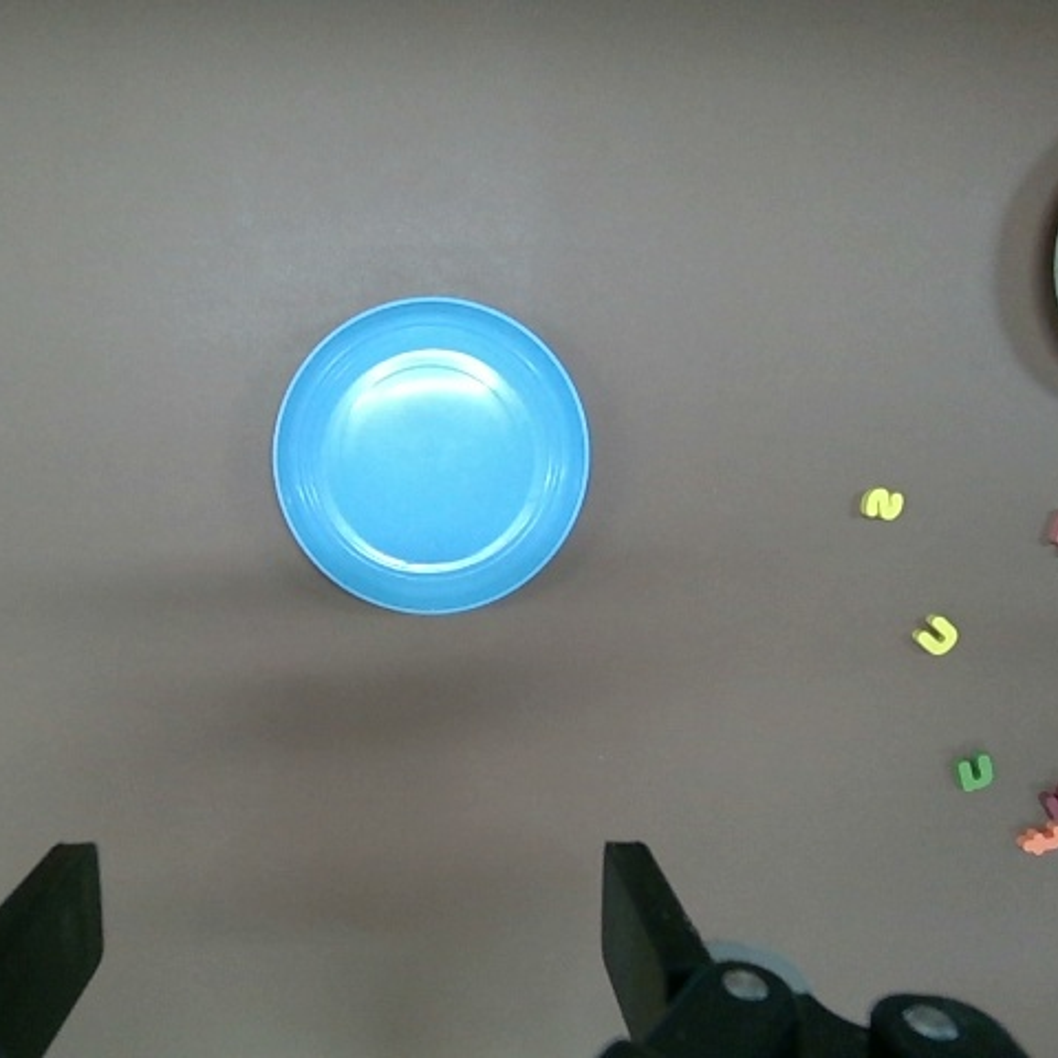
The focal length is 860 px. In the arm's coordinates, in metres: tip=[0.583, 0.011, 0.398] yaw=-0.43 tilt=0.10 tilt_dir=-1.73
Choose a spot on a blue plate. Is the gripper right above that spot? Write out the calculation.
Blue plate: at (433, 428)
Going straight down, the gripper lands at: (375, 524)
Error right in the image ≈ 0.037 m
Error up in the image ≈ 0.060 m
Image right, in the arm's axes = (cos(yaw), sin(yaw)) = (cos(-0.43), sin(-0.43)) = (0.909, -0.417)
Image up, in the arm's axes = (-sin(yaw), cos(yaw)) = (0.417, 0.909)
Move = error right · image right + error up · image up = 0.037 · (0.909, -0.417) + 0.060 · (0.417, 0.909) = (0.059, 0.039) m
Target = tip + move = (0.583, 0.011) + (0.059, 0.039) = (0.642, 0.050) m
Distance to move = √(0.059² + 0.039²) = 0.071 m
Lined up (within 0.02 m)? 0.071 ≥ 0.02, so no
